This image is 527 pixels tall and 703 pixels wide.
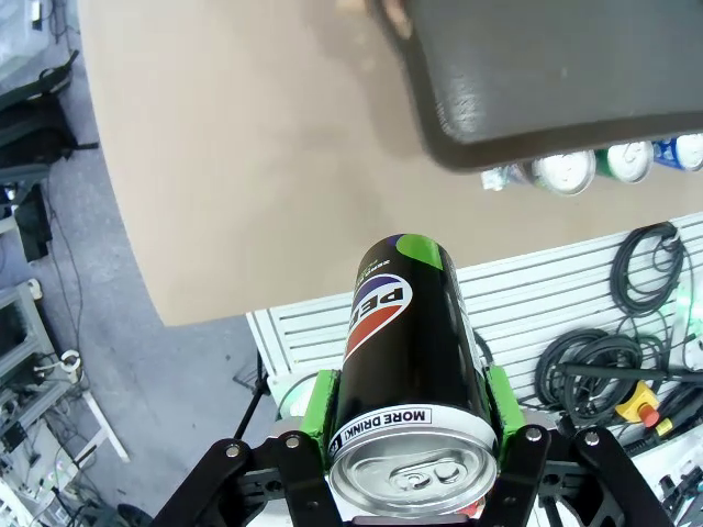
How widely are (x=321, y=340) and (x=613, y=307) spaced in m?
0.546

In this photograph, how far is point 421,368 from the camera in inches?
4.48

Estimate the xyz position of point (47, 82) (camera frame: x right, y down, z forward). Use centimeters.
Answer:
(-123.3, -75.6, 116.0)

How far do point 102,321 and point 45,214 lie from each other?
1.973 ft

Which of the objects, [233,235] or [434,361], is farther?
[233,235]

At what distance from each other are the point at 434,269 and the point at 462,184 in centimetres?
30.9

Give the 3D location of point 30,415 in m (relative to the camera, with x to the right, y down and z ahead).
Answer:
(-1.598, 0.741, 1.429)

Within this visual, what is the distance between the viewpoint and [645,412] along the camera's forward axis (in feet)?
1.973

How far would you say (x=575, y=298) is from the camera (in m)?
0.624

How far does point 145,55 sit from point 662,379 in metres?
1.065

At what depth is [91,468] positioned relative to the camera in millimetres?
2142

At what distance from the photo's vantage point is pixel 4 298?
1419 millimetres

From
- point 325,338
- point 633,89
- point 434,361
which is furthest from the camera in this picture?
point 325,338

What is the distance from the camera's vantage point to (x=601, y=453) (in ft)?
0.267

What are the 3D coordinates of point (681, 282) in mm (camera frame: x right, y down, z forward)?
(639, 29, 574)

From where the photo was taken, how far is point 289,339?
70.2 cm

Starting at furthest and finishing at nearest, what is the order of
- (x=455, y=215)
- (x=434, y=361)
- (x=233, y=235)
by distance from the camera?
(x=233, y=235) > (x=455, y=215) > (x=434, y=361)

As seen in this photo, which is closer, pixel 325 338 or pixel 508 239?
pixel 508 239

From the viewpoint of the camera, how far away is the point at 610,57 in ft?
0.796

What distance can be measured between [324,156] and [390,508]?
39.9cm

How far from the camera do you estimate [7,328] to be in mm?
1476

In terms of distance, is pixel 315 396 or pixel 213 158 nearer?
pixel 315 396

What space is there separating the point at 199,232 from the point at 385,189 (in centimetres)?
24.6
